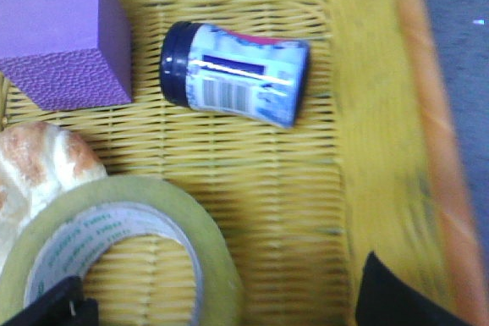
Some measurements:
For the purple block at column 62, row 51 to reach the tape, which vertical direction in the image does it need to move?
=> down
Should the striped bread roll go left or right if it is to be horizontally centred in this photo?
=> right
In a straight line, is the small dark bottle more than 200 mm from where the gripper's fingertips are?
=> no
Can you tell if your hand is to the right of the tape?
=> yes
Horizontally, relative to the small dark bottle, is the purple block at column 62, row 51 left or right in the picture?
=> left
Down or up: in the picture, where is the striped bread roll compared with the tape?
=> up
